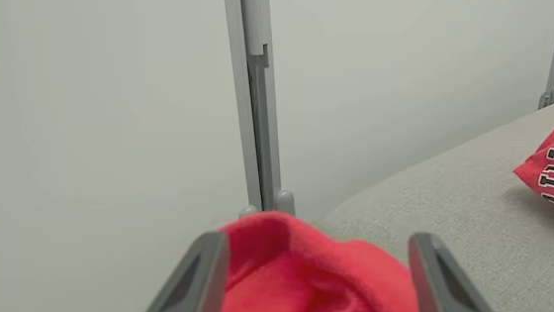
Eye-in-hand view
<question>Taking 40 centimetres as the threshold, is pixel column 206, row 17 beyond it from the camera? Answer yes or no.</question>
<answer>yes</answer>
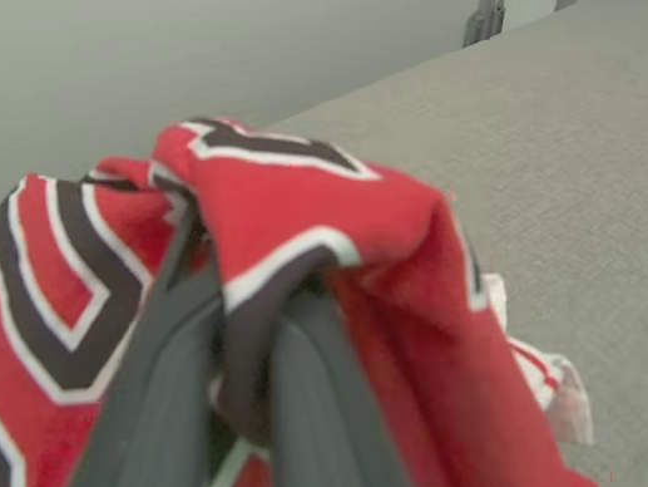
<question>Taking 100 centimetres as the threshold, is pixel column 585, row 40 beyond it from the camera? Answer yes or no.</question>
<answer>no</answer>
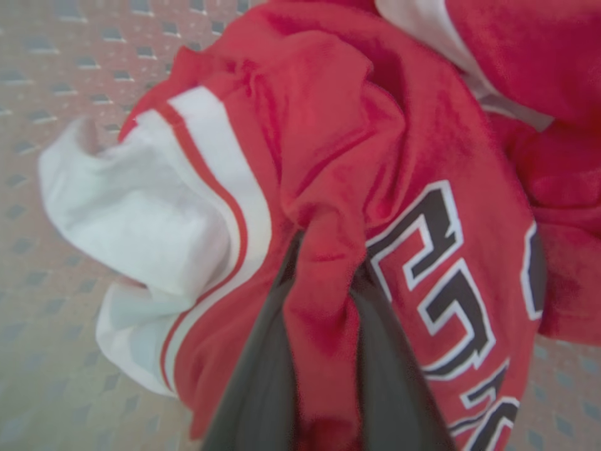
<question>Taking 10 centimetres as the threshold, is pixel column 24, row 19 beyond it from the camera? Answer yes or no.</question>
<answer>yes</answer>
